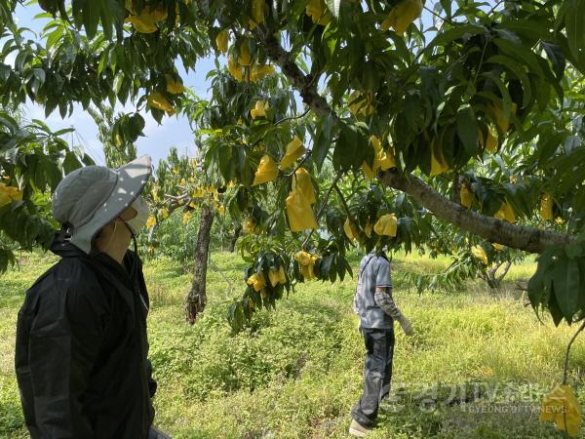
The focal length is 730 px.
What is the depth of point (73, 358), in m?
2.067
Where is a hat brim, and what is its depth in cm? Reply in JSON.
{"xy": [115, 201], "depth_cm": 230.7}
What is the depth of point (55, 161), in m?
2.532
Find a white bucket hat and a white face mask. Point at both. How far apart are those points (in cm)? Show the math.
White bucket hat: pixel (97, 197), depth ≈ 229.2 cm
White face mask: pixel (139, 216), depth ≈ 242.5 cm
Difference in the image plane ≈ 11.9 cm
Depth difference = 242.5 − 229.2 = 13.3 cm
Distance = √(difference in the image plane² + depth difference²) = √(11.9² + 13.3²) = 17.8 cm
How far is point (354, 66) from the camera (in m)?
1.873
